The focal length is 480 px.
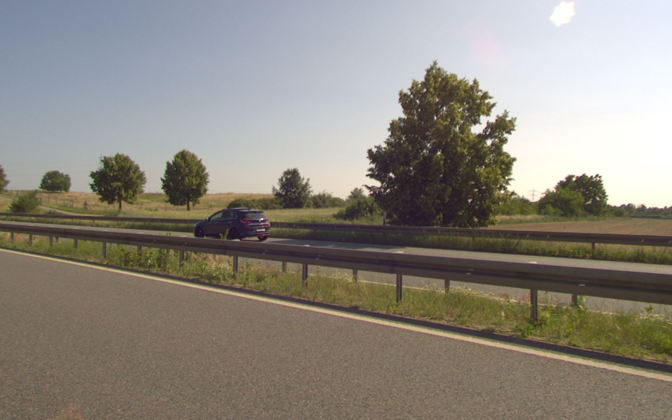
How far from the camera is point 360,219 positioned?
5126cm

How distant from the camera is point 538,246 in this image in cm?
1642

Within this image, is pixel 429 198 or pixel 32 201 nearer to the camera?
pixel 429 198

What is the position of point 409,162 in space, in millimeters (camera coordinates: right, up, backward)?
(3534, 2223, -23078)

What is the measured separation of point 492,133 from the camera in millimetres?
21491

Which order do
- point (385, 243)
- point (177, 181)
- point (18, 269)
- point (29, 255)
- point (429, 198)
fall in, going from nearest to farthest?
point (18, 269), point (29, 255), point (385, 243), point (429, 198), point (177, 181)

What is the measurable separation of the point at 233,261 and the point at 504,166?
1557 cm

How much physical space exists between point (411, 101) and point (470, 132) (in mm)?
3257

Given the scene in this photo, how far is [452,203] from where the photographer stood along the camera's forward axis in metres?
21.7

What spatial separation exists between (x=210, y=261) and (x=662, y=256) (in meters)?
12.6

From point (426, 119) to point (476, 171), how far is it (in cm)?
337

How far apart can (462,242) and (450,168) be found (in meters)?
4.11

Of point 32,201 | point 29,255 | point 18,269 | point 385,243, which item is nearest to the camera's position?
point 18,269

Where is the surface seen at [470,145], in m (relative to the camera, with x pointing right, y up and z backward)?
(5.89, 2.76, -21.11)

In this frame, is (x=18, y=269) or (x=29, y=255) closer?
(x=18, y=269)

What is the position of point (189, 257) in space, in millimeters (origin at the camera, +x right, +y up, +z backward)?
(-3619, -1134, -11944)

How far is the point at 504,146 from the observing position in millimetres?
23445

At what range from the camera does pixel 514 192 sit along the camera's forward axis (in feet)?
72.8

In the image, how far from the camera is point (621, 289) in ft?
16.5

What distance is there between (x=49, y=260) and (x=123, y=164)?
50126 mm

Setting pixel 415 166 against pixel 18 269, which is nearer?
pixel 18 269

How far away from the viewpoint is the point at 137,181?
197 ft

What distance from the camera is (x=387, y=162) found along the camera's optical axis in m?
22.5
